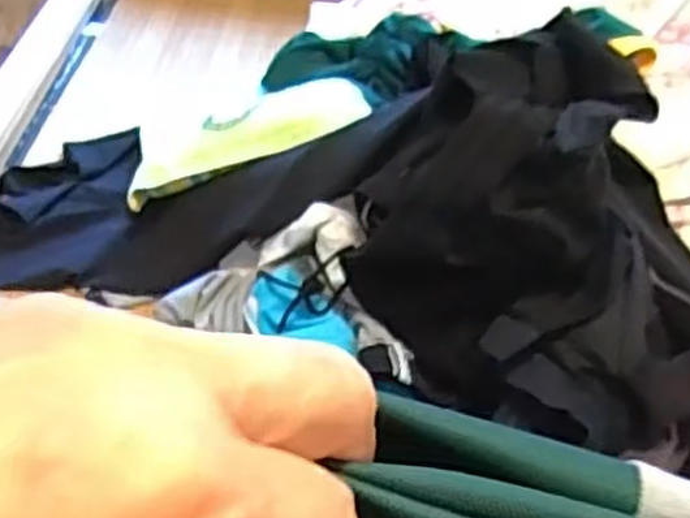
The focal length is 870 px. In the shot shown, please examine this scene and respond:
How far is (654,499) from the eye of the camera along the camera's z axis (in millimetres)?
180

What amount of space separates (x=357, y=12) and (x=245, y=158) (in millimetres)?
452

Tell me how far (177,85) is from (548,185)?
76.3 cm

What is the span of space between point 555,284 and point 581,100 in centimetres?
15.6

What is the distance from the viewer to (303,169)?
2.886 feet

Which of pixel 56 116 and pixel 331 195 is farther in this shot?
pixel 56 116

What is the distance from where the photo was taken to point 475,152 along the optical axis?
0.705 metres

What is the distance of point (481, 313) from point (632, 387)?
13.9 cm

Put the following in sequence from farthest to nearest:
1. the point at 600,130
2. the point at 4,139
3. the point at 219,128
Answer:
the point at 4,139
the point at 219,128
the point at 600,130

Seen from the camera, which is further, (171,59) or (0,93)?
(171,59)

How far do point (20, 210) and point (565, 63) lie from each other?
2.027 feet

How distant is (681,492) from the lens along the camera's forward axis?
0.183 metres

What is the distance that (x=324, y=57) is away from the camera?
109.5 cm

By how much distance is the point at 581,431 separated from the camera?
2.201 feet

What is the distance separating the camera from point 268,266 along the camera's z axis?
0.850 metres

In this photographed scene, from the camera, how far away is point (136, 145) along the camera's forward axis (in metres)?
1.128

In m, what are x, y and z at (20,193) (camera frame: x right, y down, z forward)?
(-0.390, -0.080, 1.013)

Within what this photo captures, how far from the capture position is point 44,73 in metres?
1.170

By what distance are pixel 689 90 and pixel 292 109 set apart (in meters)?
0.404

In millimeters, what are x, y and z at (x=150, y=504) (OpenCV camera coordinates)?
(-26, 33, 113)

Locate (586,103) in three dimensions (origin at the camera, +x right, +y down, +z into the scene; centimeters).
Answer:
(18.4, -11.9, 70.8)

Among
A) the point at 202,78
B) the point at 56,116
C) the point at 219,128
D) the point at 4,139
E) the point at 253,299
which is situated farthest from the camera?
the point at 202,78

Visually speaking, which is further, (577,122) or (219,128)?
(219,128)
